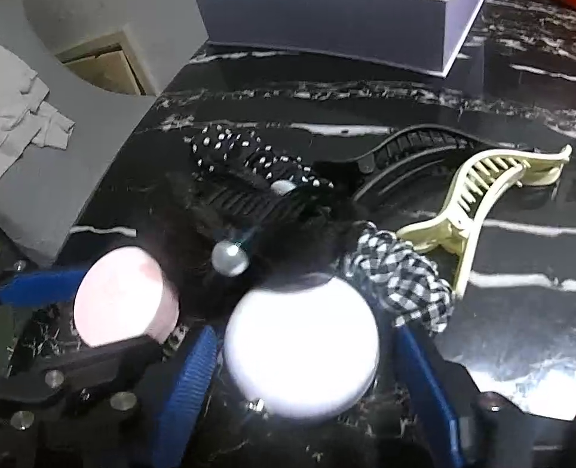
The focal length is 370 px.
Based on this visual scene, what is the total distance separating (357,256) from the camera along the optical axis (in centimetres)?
11.1

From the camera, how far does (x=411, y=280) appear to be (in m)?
0.110

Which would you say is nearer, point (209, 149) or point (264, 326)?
point (264, 326)

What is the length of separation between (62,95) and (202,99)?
2.281ft

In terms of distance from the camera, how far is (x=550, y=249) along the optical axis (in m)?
0.136

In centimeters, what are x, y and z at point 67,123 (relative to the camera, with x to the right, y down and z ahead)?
(-51.6, -25.4, 71.5)

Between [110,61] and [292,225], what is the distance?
3.074 feet

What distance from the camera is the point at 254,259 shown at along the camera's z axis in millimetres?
105

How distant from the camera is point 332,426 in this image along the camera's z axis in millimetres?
120

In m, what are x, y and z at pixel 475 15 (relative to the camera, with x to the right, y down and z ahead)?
(0.173, -0.205, 0.266)

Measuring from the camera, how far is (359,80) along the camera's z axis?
0.231m

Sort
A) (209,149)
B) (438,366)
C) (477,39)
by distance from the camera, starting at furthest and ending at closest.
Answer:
(477,39)
(209,149)
(438,366)

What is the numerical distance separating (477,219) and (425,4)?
14.5 cm

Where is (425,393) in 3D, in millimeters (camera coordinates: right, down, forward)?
(33, 39, 78)

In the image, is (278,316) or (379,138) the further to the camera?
(379,138)

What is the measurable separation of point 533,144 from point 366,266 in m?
0.145

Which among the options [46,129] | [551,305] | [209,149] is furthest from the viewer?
[46,129]

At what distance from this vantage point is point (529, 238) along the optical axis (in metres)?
0.142

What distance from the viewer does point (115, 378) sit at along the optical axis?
0.364 feet

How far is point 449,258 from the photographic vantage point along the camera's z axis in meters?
0.146

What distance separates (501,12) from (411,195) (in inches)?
10.64

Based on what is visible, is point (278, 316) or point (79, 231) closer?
point (278, 316)

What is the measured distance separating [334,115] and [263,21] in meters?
0.124
